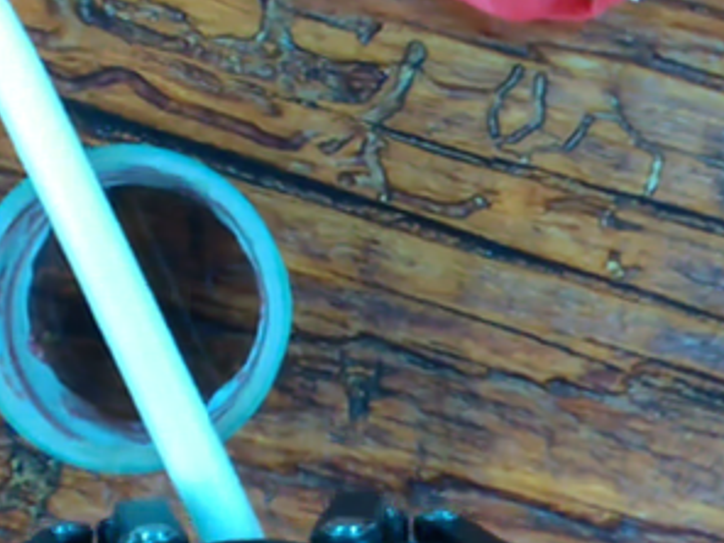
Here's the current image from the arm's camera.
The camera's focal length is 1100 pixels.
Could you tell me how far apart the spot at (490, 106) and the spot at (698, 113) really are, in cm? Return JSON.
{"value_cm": 6.6}
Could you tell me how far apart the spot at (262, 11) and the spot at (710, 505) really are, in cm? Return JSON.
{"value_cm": 20.9}
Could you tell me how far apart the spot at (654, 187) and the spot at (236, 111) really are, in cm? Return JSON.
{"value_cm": 13.5}
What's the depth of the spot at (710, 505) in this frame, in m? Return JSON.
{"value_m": 0.361}
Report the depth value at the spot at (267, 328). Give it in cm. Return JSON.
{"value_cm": 29.1}
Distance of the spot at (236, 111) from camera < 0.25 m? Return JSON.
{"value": false}
